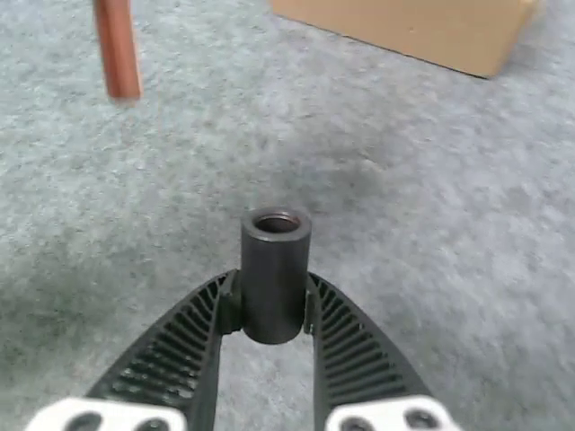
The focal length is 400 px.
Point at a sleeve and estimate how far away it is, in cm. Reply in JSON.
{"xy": [276, 260], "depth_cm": 11.1}
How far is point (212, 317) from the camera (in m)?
0.107
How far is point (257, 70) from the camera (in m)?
0.313
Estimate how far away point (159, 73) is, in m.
0.309
